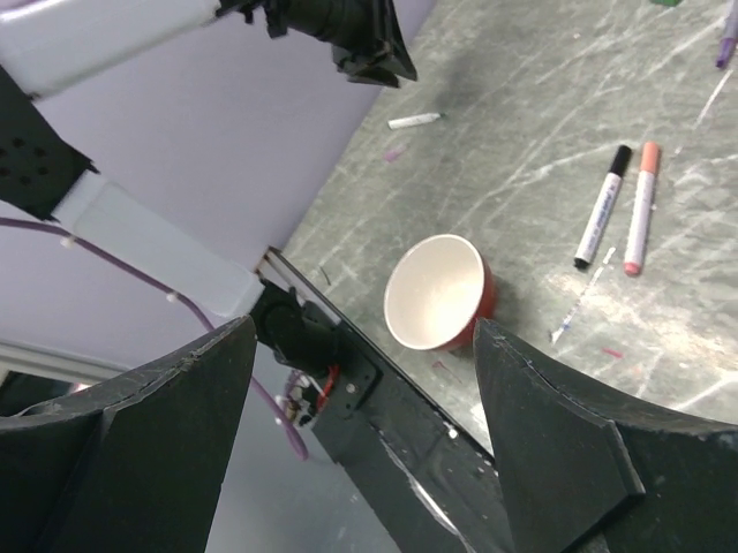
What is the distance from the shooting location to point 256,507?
0.572m

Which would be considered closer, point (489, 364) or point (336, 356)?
point (489, 364)

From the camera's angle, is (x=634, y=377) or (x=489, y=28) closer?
(x=634, y=377)

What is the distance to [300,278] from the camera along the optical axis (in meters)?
0.716

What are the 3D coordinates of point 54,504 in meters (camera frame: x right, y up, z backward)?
(-0.045, -0.032, -0.062)

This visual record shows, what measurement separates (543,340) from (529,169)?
0.193 meters

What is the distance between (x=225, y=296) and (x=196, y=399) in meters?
0.373

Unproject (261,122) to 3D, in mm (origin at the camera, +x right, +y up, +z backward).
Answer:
(-185, 241, -721)

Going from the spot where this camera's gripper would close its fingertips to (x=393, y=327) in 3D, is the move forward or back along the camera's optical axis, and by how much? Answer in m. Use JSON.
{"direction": "forward", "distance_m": 0.299}

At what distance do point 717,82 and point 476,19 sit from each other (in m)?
0.379

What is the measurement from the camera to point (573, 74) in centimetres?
50.0

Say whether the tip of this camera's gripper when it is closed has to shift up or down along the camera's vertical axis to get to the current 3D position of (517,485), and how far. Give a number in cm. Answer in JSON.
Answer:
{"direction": "down", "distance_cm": 3.0}

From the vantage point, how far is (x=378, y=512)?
44.6 centimetres

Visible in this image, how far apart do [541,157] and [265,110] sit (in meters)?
0.444

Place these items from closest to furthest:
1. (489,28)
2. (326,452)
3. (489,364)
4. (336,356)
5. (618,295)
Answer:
(489,364), (618,295), (326,452), (336,356), (489,28)

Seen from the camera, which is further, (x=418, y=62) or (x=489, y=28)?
(x=418, y=62)

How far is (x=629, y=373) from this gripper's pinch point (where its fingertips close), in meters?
0.286

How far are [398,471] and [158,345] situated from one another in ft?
1.675

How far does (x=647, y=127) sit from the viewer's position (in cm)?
41.5

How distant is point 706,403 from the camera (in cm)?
30.6

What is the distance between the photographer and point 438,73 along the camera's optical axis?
2.217ft

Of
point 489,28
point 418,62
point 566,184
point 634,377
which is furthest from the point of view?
point 418,62

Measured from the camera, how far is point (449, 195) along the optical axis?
559mm

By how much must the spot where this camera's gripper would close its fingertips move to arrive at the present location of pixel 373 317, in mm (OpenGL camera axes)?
(0, -36, -419)

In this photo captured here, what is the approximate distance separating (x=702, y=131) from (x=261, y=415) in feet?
1.983

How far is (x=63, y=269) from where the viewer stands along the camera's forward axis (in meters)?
0.651

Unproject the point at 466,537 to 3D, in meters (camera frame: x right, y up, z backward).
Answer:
(0.075, -0.222, -0.378)
